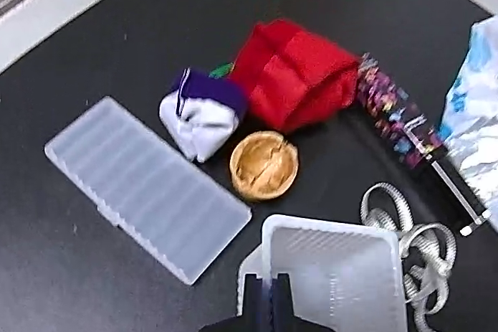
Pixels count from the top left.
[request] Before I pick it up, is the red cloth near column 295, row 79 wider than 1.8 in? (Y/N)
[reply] Y.
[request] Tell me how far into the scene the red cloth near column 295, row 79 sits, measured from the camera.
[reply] 21.8 cm.
